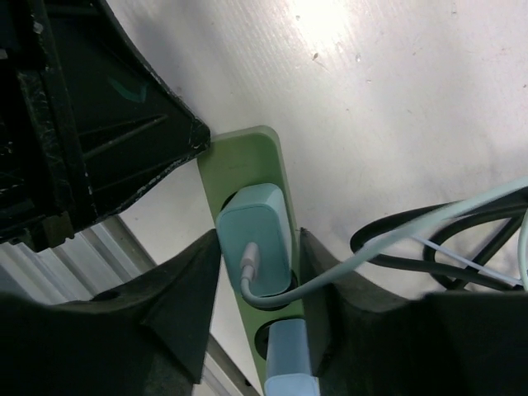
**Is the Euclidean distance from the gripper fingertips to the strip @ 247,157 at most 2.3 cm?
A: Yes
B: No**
B

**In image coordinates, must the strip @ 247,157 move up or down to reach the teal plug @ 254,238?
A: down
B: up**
A

